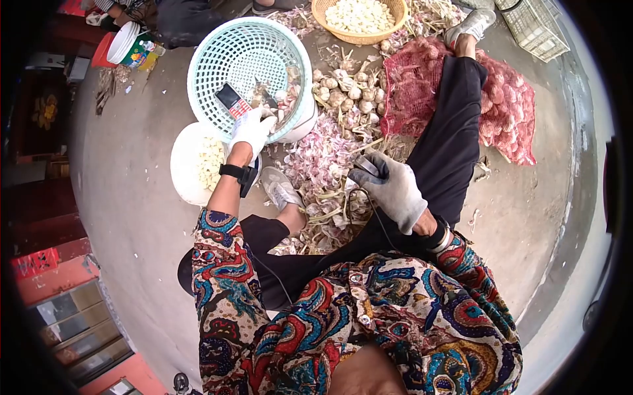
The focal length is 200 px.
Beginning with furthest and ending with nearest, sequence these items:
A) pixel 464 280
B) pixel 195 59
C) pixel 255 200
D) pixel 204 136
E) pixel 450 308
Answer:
1. pixel 255 200
2. pixel 204 136
3. pixel 195 59
4. pixel 464 280
5. pixel 450 308

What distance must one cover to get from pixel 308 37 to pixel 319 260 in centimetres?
82.7

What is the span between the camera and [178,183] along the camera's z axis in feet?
1.98

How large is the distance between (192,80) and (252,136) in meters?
0.26

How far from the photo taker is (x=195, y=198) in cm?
62.1

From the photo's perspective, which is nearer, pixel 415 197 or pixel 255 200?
pixel 415 197

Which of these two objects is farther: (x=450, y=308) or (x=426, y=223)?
(x=426, y=223)

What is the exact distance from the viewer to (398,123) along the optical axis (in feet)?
2.09

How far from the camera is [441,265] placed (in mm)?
292

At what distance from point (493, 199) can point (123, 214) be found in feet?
7.49

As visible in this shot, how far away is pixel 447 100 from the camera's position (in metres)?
0.44

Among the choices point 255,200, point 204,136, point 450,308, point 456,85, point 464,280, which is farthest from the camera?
point 255,200

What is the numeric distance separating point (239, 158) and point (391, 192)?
27.6 cm

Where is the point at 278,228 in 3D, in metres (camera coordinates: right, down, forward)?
(-0.102, 0.126, 0.612)

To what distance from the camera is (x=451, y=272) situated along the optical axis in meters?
0.28

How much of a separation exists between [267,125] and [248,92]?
6.86 inches

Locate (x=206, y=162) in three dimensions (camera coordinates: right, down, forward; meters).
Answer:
(-0.398, -0.098, 0.693)

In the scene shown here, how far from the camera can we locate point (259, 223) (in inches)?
24.54

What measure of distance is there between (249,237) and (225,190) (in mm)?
270

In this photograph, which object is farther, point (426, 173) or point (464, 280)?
point (426, 173)

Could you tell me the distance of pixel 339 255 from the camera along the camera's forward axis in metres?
0.45

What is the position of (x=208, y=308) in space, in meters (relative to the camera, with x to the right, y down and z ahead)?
(-0.145, 0.169, 0.220)

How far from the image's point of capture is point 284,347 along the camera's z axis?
19.2 cm
